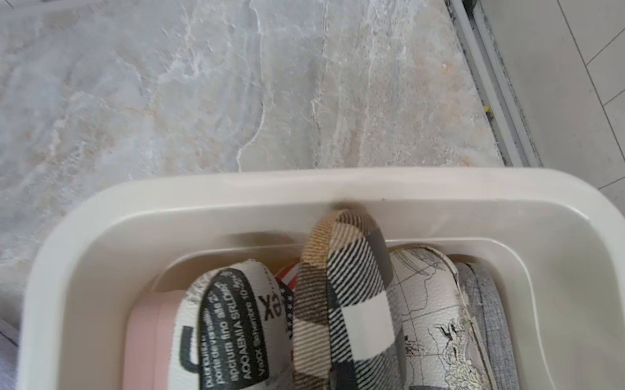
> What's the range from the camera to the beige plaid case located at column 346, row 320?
9.6 cm
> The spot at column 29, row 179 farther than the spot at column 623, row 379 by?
22.6 cm
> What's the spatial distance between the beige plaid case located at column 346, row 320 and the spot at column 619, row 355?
11.7 cm
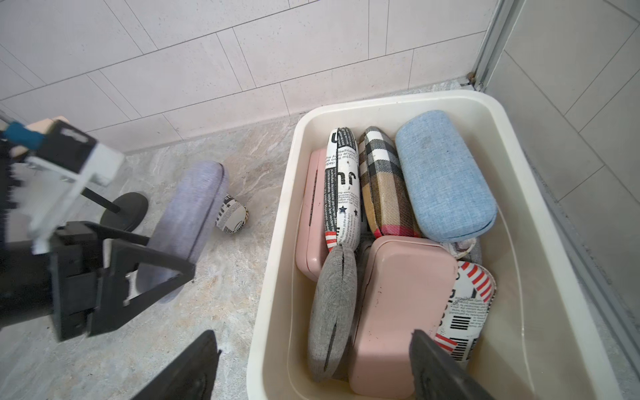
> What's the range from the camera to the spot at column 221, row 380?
33.7 cm
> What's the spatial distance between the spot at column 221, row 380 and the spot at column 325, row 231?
28.0 cm
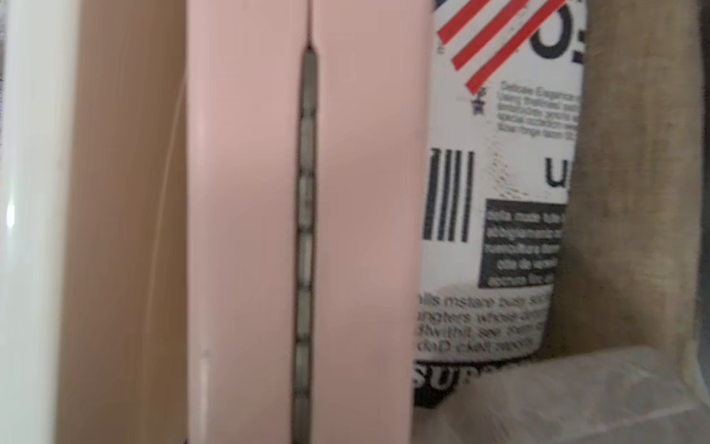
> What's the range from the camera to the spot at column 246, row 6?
5.7 cm
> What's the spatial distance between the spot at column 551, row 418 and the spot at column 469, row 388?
1.7 cm
